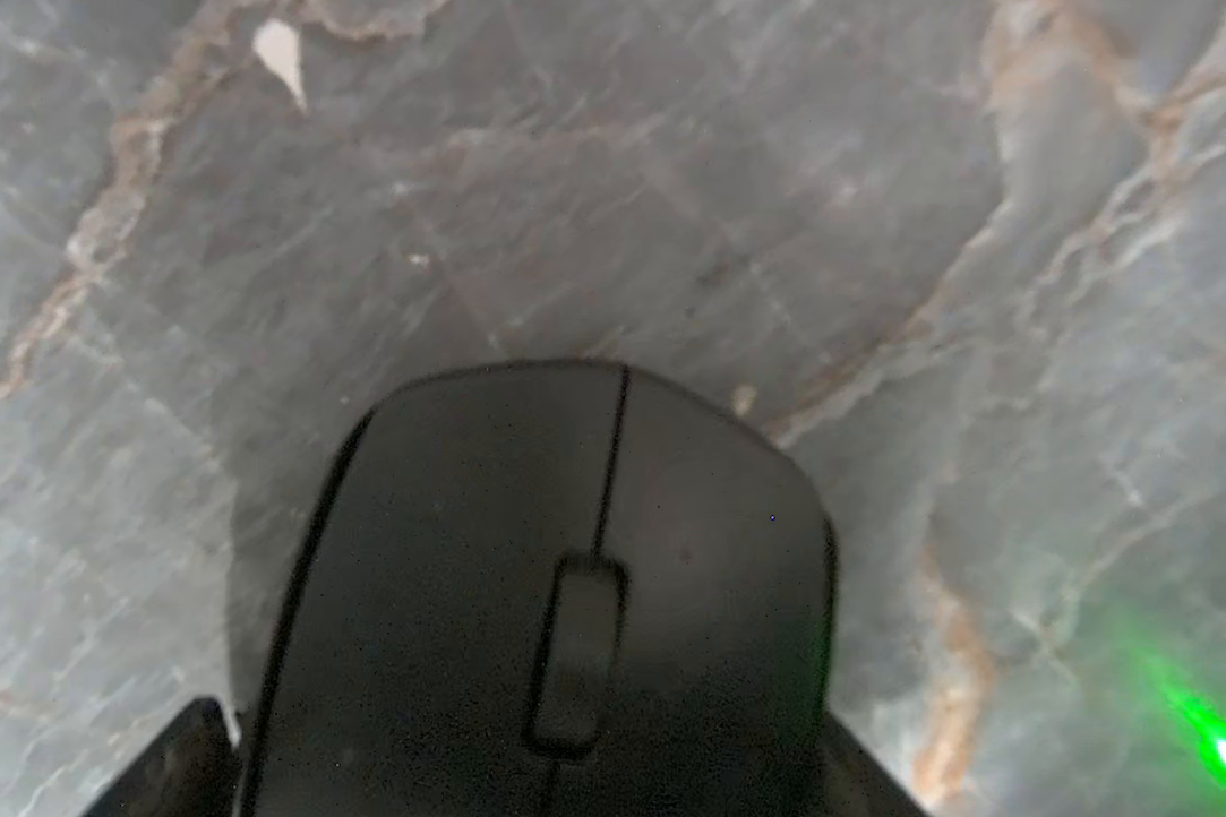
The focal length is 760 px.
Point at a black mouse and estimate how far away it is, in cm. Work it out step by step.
Position in the image: (532, 624)
Edges: (269, 658), (824, 708)
Size in pixels = sqrt((824 - 269)^2 + (708 - 658)^2) = 557 px
True size ≈ 5.7 cm
Depth = focal length * true size / size in pixels = 760 * 5.7 / 557 = 7.8 cm
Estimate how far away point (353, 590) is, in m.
0.075
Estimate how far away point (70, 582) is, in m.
0.096
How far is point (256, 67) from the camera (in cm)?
7.6
